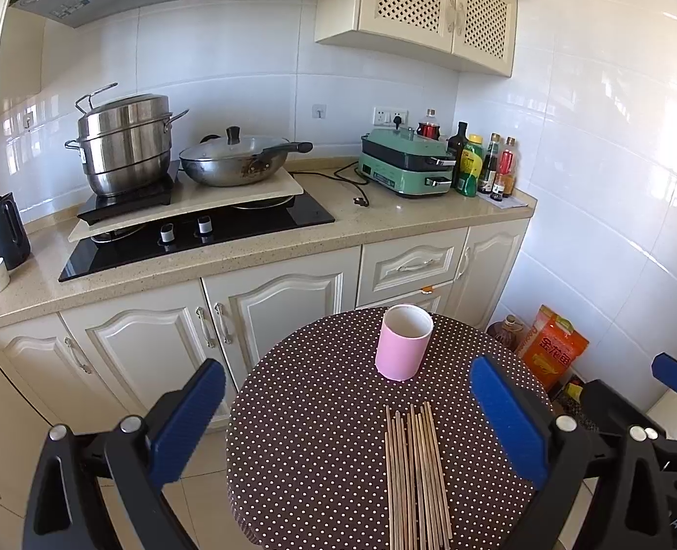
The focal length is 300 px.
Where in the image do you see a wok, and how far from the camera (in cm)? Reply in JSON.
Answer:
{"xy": [237, 163], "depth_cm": 66.1}

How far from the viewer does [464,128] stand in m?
0.989

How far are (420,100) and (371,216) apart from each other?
2.576 feet

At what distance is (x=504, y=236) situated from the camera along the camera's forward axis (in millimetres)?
1035

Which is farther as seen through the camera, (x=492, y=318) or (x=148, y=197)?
(x=492, y=318)

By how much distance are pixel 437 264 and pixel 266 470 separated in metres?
0.792

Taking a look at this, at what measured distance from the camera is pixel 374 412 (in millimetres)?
439

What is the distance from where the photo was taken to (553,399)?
0.874 m

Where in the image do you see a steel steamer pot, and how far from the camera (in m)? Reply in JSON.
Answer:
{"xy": [122, 143], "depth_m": 0.544}

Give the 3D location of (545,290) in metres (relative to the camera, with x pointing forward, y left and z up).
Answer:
(1.048, -0.871, -0.066)

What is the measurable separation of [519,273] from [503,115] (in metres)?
0.710

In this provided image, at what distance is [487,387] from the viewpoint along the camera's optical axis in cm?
9.9

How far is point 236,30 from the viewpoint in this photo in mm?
742

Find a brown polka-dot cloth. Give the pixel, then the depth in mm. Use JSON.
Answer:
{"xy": [315, 446], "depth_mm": 387}

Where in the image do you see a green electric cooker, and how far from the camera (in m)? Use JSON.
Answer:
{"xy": [406, 163], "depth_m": 0.877}

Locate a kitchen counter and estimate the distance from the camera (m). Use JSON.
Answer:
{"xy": [354, 231], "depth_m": 0.740}

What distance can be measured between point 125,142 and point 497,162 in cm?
125.5

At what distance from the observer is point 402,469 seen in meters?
0.354

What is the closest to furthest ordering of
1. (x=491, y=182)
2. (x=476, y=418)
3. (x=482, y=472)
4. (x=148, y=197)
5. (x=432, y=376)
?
(x=482, y=472) < (x=476, y=418) < (x=432, y=376) < (x=148, y=197) < (x=491, y=182)

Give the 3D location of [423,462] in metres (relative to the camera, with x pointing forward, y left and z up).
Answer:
(0.362, -0.121, -0.271)

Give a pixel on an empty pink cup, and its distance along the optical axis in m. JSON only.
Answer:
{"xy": [403, 349], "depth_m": 0.445}

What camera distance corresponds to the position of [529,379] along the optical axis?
18.82 inches

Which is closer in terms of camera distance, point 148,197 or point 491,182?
point 148,197
